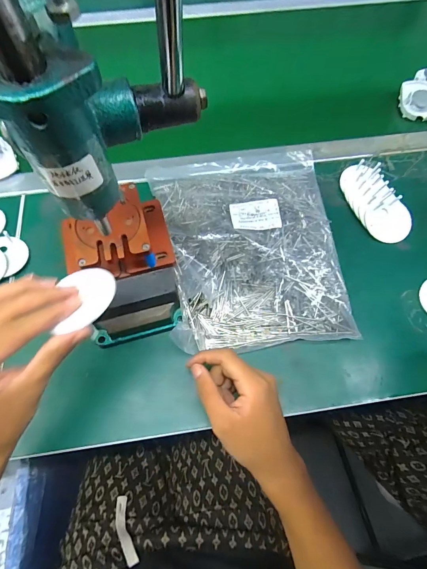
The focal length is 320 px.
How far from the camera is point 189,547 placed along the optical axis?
39.2 cm

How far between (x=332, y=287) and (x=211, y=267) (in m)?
0.142

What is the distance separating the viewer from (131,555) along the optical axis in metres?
0.386

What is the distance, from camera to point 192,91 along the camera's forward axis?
0.682ft

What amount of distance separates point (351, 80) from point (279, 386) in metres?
0.576

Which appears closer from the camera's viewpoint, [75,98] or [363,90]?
[75,98]

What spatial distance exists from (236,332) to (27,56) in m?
0.298

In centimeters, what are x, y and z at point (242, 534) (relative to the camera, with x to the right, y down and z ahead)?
(3.7, 32.1, 40.8)

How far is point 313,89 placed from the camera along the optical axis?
2.062 ft

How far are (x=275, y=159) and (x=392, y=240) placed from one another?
19.7 centimetres

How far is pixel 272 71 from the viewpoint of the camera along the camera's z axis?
2.134ft

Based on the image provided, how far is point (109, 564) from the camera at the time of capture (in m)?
0.400

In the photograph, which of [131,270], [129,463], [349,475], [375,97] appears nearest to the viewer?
[131,270]

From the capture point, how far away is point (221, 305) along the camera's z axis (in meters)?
0.378

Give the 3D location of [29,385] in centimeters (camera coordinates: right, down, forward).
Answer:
(-13.2, 7.2, 22.7)

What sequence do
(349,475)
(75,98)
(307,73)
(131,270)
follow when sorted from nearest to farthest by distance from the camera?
1. (75,98)
2. (131,270)
3. (307,73)
4. (349,475)

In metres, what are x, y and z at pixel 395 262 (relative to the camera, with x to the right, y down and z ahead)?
(0.239, -0.029, 0.418)

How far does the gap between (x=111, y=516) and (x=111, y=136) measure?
0.483m

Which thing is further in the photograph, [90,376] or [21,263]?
[21,263]

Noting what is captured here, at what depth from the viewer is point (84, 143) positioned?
0.613 ft

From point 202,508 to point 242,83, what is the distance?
779mm

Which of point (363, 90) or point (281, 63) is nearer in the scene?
point (363, 90)

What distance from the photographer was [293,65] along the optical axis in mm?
634
